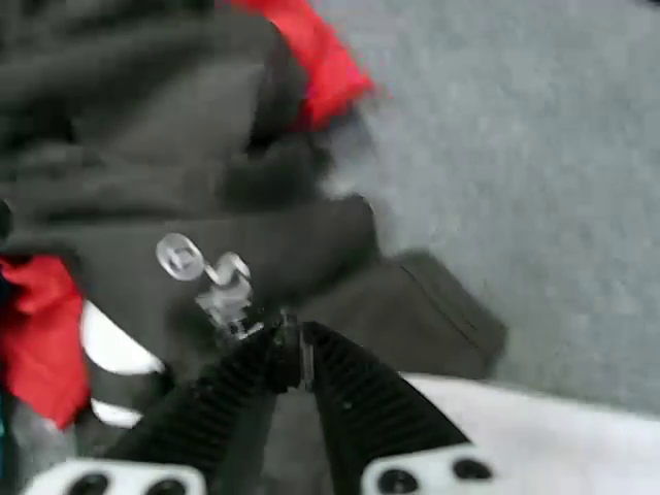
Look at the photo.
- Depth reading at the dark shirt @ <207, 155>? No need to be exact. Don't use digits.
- eighteen centimetres
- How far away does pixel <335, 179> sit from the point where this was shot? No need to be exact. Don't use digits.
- twenty-three centimetres
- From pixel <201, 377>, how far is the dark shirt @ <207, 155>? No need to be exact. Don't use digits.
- ten centimetres
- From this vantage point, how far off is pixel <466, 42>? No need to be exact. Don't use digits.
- twenty-six centimetres
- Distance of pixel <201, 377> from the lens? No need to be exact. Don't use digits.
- ten centimetres
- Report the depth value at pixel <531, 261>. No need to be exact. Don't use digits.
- twenty-three centimetres
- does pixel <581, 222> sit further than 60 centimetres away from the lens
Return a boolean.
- false
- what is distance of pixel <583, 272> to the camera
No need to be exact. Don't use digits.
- twenty-three centimetres
